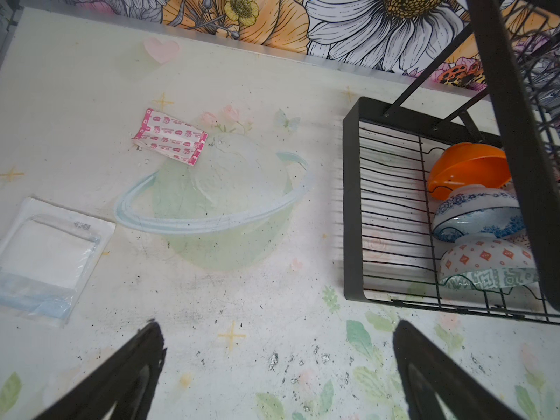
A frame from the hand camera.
(1) Given a 7 centimeters finger opening, is the pink plaster packet too wide?
Solution: no
(2) Which side of the image would the white pouch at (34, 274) move toward on its way to the patterned bowl at (478, 209), the left or the right?
Solution: right
(3) which direction does the white pouch need to be dragged to reach the pink plaster packet, right or left?
Solution: right
